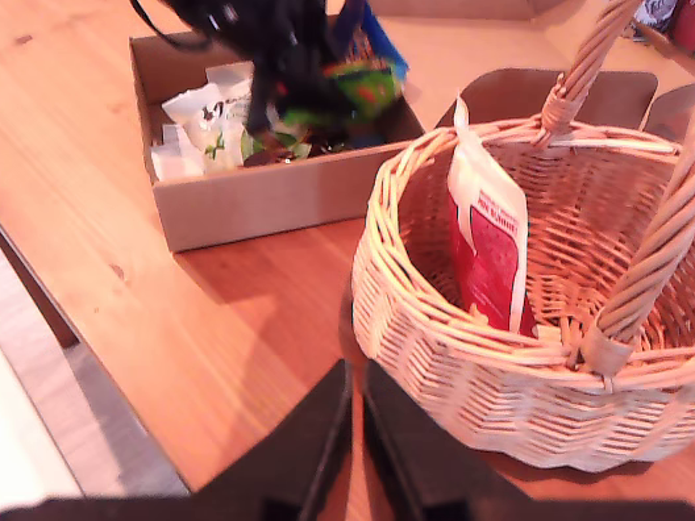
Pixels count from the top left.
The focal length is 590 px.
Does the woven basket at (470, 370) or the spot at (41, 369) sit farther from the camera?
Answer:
The spot at (41, 369)
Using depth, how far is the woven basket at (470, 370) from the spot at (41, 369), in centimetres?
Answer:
About 124.0 centimetres
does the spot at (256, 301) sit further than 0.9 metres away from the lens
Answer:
No
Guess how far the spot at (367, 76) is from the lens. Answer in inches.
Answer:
About 16.9 inches
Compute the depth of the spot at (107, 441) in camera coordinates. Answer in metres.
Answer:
About 1.173 metres
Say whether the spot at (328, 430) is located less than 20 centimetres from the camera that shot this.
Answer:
Yes
